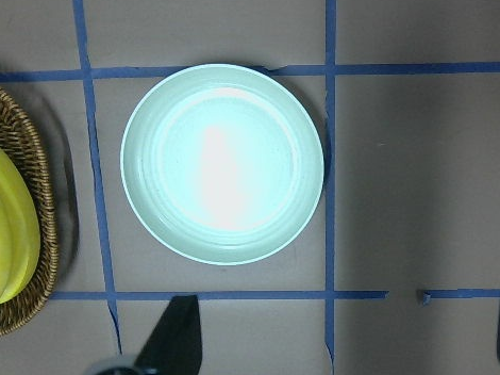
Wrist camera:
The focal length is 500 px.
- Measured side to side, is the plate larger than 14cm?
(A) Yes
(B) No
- A
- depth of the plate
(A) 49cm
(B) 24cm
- A
